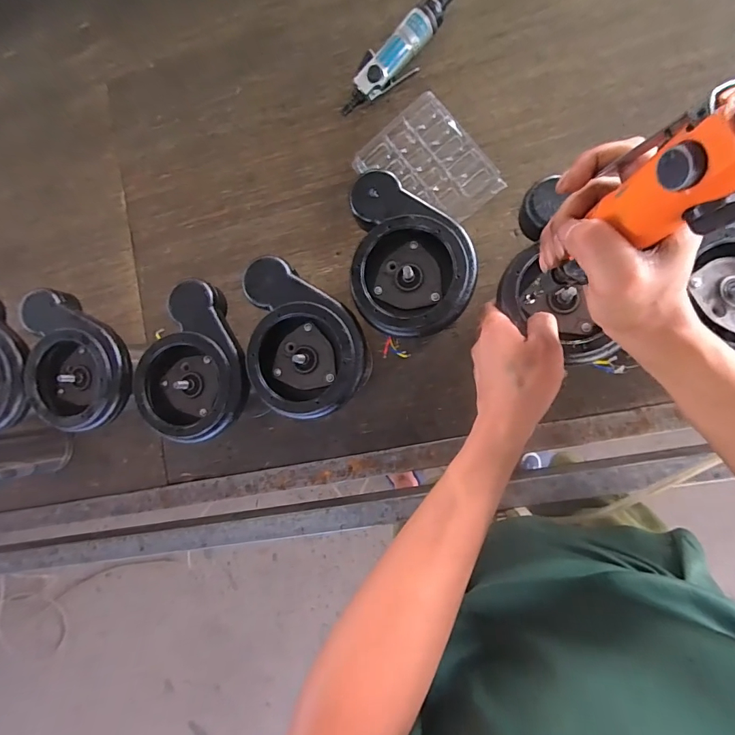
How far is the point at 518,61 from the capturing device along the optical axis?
54.7 cm

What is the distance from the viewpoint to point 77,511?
66.9 centimetres

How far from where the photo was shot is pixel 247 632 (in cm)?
157.5

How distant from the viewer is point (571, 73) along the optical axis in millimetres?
523

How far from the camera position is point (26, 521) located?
67.1cm

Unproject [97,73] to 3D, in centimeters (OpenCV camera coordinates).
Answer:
(-43.5, -47.3, 65.0)

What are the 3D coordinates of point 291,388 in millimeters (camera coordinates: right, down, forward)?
(-77, 21, 411)

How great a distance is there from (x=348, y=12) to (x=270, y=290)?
468 millimetres

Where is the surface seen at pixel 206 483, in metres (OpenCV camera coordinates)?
(-0.242, 0.175, 0.608)

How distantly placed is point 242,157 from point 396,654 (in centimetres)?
64.9

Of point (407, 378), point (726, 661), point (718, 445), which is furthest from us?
point (407, 378)

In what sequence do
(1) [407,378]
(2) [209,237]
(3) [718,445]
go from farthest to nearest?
1. (2) [209,237]
2. (1) [407,378]
3. (3) [718,445]

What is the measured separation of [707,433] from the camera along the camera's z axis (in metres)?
0.270

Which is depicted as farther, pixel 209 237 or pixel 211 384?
pixel 209 237

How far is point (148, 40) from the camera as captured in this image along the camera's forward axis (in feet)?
2.252

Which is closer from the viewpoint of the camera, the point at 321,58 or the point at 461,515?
the point at 461,515

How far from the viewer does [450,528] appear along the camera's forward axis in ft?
0.929

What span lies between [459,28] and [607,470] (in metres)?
0.631

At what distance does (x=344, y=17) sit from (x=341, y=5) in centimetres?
1.8

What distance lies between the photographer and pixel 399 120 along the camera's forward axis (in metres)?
0.562

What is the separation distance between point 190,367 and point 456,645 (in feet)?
1.214

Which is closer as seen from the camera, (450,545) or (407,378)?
(450,545)

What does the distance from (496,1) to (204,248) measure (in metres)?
0.534
